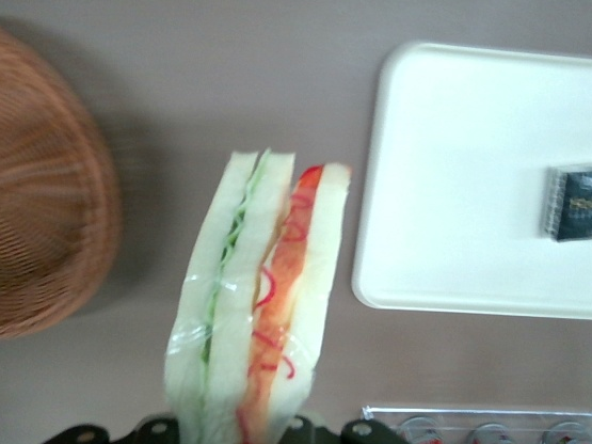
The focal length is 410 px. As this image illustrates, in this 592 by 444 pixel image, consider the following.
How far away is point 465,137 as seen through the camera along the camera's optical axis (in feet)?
1.311

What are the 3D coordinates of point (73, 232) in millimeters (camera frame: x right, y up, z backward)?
(-221, -10, -406)

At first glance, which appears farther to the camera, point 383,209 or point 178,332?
point 383,209

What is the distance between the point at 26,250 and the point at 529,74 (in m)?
0.515

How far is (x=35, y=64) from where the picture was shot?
1.052 feet

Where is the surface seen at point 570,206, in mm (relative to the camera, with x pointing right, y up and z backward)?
(265, 15, -400)

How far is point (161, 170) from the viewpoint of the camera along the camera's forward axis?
15.89 inches

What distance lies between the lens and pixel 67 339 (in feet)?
1.523

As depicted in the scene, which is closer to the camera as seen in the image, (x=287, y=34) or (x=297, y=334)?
(x=297, y=334)

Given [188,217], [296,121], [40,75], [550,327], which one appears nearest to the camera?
[40,75]

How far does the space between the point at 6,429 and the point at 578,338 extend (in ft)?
2.322

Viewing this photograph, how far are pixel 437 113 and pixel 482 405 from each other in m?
0.369

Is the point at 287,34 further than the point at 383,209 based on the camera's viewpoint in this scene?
No

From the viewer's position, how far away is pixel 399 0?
363 millimetres

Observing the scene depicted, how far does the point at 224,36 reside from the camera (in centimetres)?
36.8

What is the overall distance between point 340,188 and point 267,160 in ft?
0.117

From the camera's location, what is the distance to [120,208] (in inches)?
16.30

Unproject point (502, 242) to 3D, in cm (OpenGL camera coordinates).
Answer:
(21.9, -2.2, -43.7)

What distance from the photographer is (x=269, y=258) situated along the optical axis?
146 mm

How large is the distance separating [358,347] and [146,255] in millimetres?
261

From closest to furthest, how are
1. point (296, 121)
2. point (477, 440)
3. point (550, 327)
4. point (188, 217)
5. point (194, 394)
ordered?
point (194, 394), point (296, 121), point (188, 217), point (550, 327), point (477, 440)

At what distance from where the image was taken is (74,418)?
503 mm

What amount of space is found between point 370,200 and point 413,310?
0.467 feet
